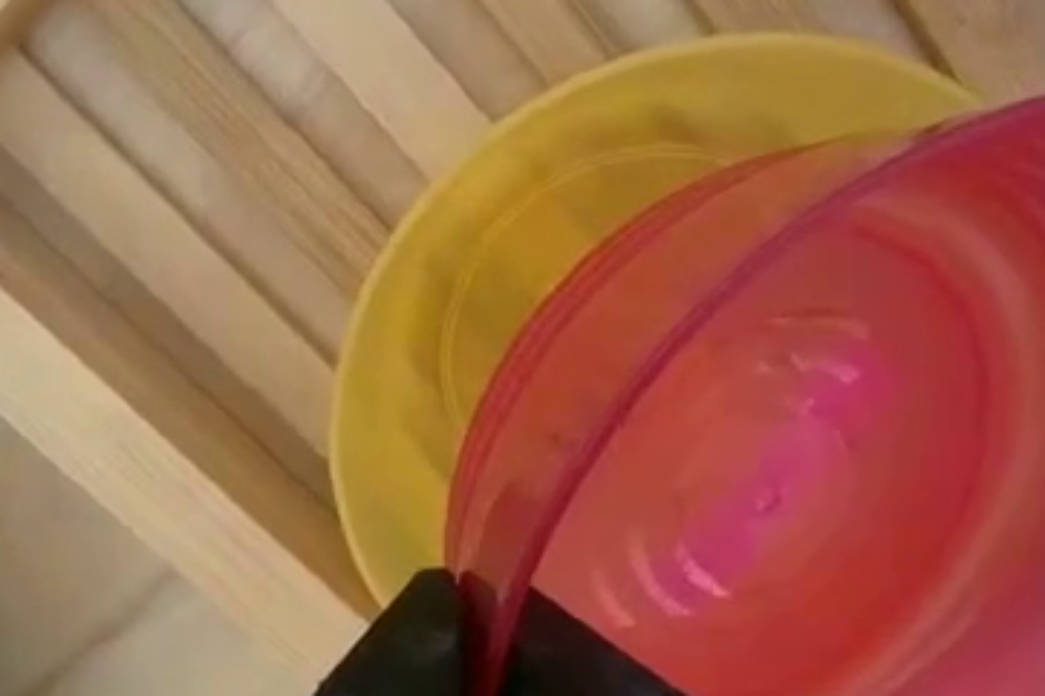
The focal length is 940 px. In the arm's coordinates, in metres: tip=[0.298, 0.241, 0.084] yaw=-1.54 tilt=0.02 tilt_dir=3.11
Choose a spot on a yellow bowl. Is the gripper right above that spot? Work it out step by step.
Yellow bowl: at (448, 301)
Spot straight below the gripper: (453, 424)
Gap right in the picture: about -0.001 m
Gap up in the picture: about 0.023 m
Picture right, in the arm's axes = (cos(yaw), sin(yaw)) = (cos(-1.54), sin(-1.54)) = (0.031, -1.000)
Picture up, in the arm's axes = (-sin(yaw), cos(yaw)) = (1.000, 0.031)
Move = gap right * picture right + gap up * picture up = -0.001 * (0.031, -1.000) + 0.023 * (1.000, 0.031) = (0.023, 0.002) m
Goal = tip + move = (0.298, 0.241) + (0.023, 0.002) = (0.321, 0.243) m
Length of the move = sqrt(0.023^2 + 0.002^2) = 0.023 m
Lined up (within 0.02 m)? 0.023 >= 0.02, so no
